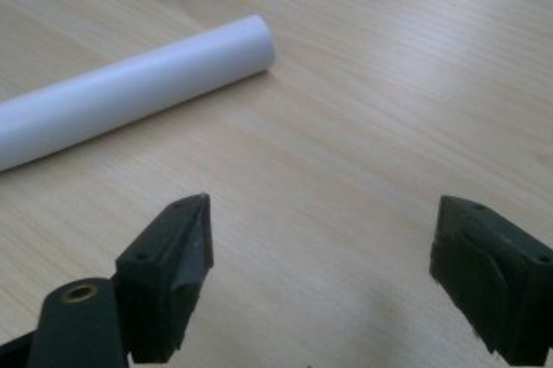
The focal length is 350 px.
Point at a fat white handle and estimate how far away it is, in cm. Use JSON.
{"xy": [55, 116], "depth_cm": 14.2}
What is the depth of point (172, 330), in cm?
6.7
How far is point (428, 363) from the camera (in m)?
0.117
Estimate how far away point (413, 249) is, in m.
0.138
